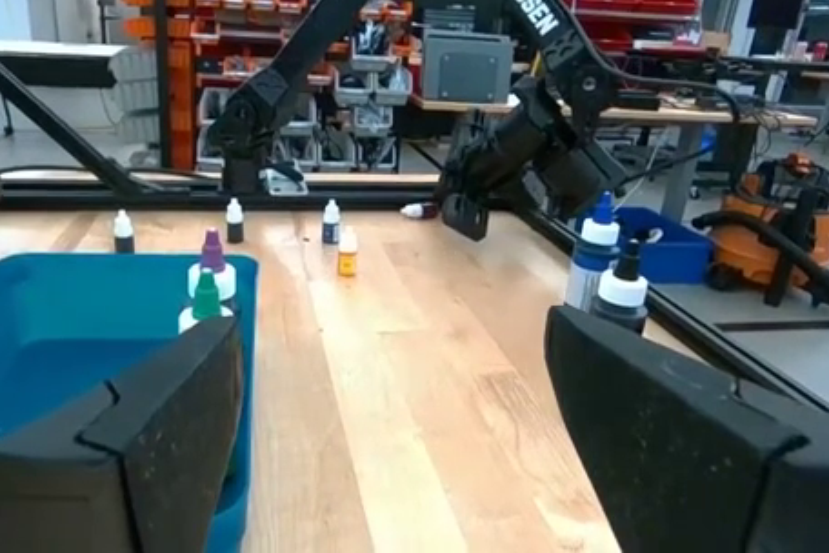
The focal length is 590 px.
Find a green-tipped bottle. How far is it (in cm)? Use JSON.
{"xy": [206, 301], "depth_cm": 29.5}
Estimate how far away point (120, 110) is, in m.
2.671
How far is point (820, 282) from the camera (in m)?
2.564
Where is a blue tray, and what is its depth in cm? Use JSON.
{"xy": [66, 315], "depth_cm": 44.0}
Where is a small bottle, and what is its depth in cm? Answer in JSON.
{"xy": [619, 304], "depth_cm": 37.0}
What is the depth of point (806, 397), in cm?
39.8
